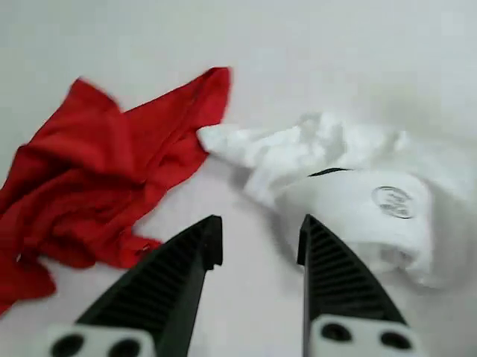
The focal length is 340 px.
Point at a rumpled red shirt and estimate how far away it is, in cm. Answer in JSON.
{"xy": [105, 179], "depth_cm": 32.8}
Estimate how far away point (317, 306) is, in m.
0.09
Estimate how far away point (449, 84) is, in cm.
30.5
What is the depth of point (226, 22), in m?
0.35
